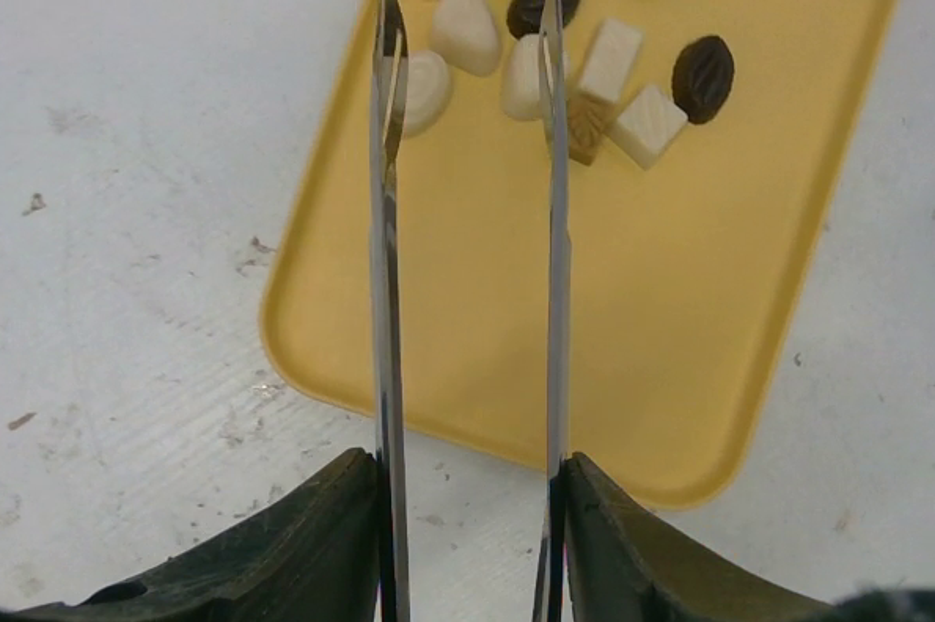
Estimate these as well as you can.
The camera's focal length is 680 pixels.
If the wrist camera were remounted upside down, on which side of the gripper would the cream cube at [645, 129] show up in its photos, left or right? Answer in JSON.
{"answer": "left"}
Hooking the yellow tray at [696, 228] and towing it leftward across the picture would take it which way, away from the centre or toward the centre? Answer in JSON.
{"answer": "toward the centre"}
